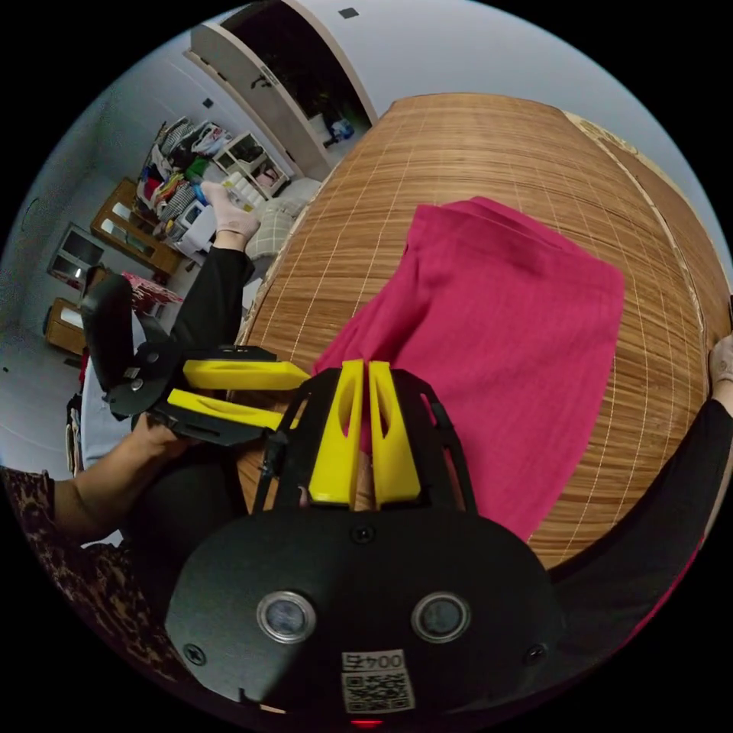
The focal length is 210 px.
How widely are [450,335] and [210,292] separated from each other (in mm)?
558

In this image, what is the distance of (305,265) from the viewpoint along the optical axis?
35.9 centimetres

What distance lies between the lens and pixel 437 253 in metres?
0.249

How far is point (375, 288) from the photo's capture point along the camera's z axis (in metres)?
0.297

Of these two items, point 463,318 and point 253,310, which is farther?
point 253,310

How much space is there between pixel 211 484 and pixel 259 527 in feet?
1.157

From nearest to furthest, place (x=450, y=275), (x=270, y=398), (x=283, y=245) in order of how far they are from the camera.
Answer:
(x=450, y=275) < (x=270, y=398) < (x=283, y=245)

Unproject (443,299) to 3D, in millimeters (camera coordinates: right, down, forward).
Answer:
(93, -90, 245)

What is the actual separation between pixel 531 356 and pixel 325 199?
525 millimetres

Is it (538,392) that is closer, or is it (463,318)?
(538,392)

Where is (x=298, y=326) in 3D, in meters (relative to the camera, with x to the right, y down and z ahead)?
(-0.112, -0.074, 0.328)

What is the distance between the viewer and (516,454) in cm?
17.9

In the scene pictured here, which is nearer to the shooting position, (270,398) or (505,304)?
(505,304)

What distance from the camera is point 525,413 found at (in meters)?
0.187

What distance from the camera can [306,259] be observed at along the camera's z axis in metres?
0.362

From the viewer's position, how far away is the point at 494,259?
8.87 inches

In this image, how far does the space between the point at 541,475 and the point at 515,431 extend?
0.191ft

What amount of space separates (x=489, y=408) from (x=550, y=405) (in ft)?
0.236

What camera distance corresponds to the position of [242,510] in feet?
0.971

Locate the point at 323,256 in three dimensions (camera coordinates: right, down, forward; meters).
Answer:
(-0.081, -0.211, 0.349)

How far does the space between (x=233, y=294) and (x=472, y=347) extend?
55.5 centimetres

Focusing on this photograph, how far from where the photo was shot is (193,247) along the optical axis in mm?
1728

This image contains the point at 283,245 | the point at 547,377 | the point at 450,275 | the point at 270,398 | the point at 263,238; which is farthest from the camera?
the point at 263,238
